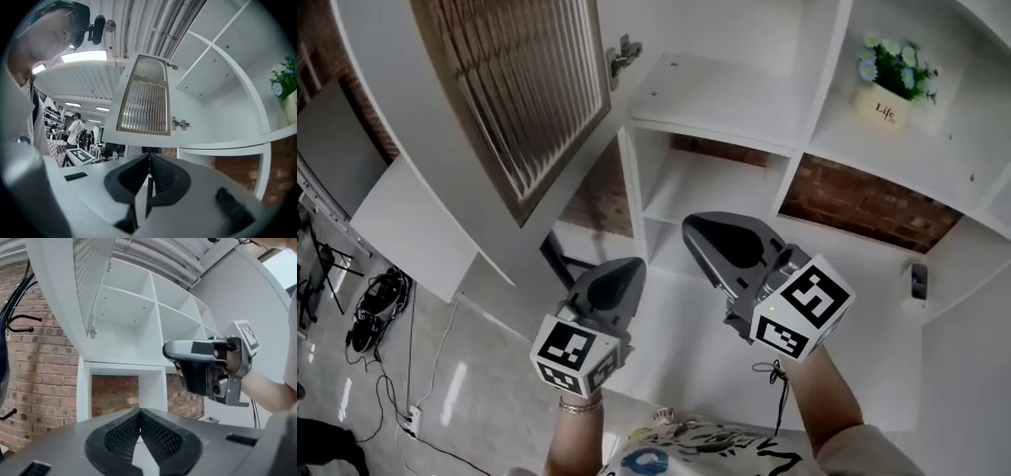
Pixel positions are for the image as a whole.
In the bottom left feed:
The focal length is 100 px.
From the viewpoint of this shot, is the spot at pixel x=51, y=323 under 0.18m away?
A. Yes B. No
B. No
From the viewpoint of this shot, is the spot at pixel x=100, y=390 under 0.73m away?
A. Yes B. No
A. Yes
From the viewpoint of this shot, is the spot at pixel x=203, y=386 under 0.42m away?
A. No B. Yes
B. Yes
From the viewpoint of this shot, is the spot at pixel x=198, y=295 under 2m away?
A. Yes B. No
A. Yes
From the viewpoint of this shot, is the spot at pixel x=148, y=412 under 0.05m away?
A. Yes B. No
B. No
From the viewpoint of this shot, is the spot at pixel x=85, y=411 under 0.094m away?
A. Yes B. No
B. No
